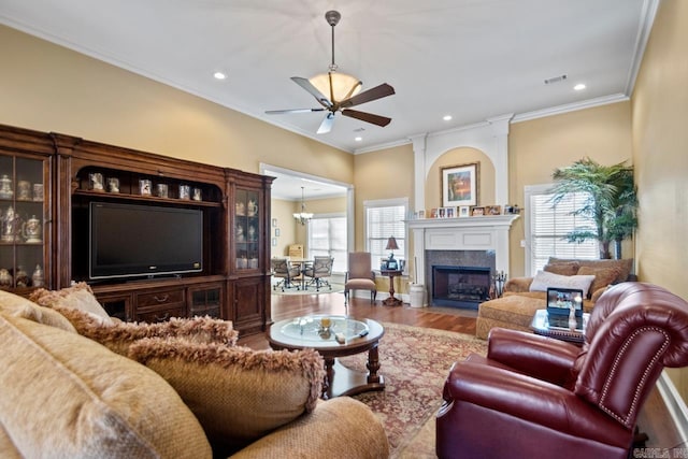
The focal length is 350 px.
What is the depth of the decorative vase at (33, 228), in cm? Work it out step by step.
Opposite edges: (33, 214), (33, 243)
Real span ≈ 24.4 cm
Span in the image = 243 − 214 = 29 px
Depth = focal length × real span ÷ span in the image = 350 × 24.4 ÷ 29 = 294.5 cm
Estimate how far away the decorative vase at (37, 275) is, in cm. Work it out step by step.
Opposite edges: (38, 264), (38, 287)
Real span ≈ 20.0 cm
Span in the image = 287 − 264 = 23 px
Depth = focal length × real span ÷ span in the image = 350 × 20.0 ÷ 23 = 304.3 cm
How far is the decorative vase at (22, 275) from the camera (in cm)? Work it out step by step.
Opposite edges: (23, 266), (21, 287)
Real span ≈ 17.9 cm
Span in the image = √((23 − 21)² + (287 − 266)²) = 21 px
Depth = focal length × real span ÷ span in the image = 350 × 17.9 ÷ 21 = 298.3 cm
